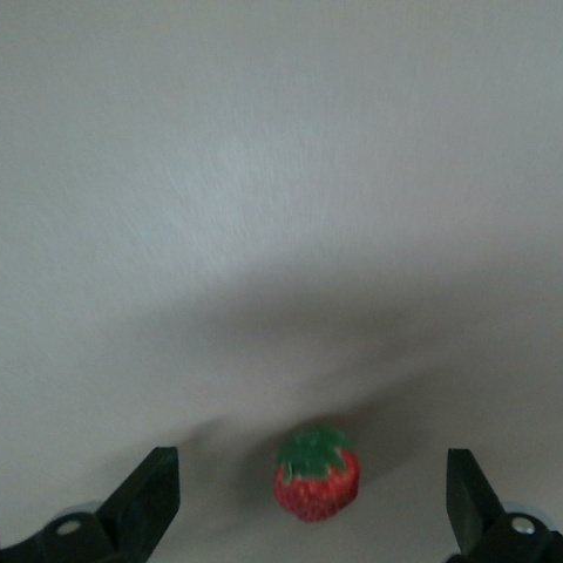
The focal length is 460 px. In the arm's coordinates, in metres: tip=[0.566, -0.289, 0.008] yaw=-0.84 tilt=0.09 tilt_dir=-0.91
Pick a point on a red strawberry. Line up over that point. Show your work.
Red strawberry: pixel (317, 475)
Where the gripper would land: (314, 458)
Gap right in the picture ≈ 0.000 m
Gap up in the picture ≈ -0.004 m
Picture right, in the arm's axes = (cos(yaw), sin(yaw)) = (cos(-0.84), sin(-0.84)) = (0.667, -0.745)
Picture up, in the arm's axes = (-sin(yaw), cos(yaw)) = (0.745, 0.667)
Move = gap right * picture right + gap up * picture up = 0.000 * (0.667, -0.745) + (-0.004) * (0.745, 0.667) = (-0.003, -0.003) m
Target = tip + move = (0.566, -0.289) + (-0.003, -0.003) = (0.563, -0.292) m
Distance to move = sqrt((-0.003)^2 + (-0.003)^2) = 0.004 m
Lined up already (within 0.02 m)? 0.004 < 0.02, so yes
